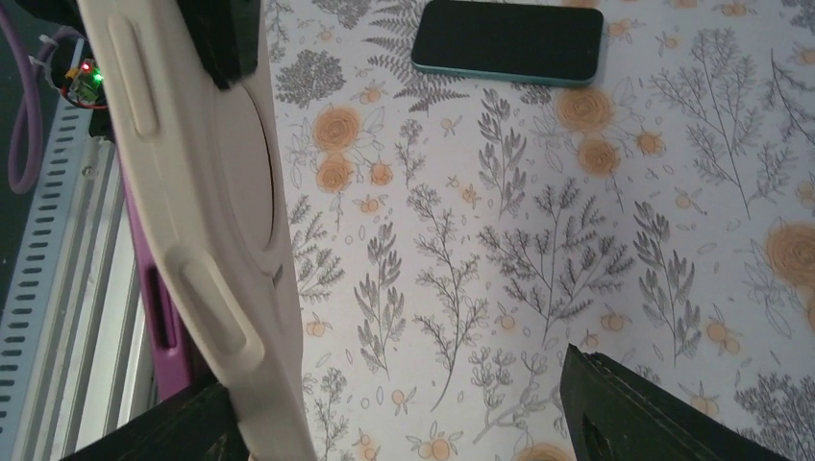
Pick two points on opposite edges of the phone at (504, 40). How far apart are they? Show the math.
True span ≈ 14.6 cm
Edges: (417, 33), (600, 49)
Apparent span = sqrt((600 - 417)^2 + (49 - 33)^2) = 184 px
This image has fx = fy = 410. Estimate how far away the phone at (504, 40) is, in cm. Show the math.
Depth = focal length * true span / apparent span = 410 * 14.6 / 184 = 32.5 cm
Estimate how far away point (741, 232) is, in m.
0.274
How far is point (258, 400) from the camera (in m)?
0.083
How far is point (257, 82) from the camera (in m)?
0.114
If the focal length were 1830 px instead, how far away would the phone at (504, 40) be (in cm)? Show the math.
Depth = focal length * true span / apparent span = 1830 * 14.6 / 184 = 145.2 cm
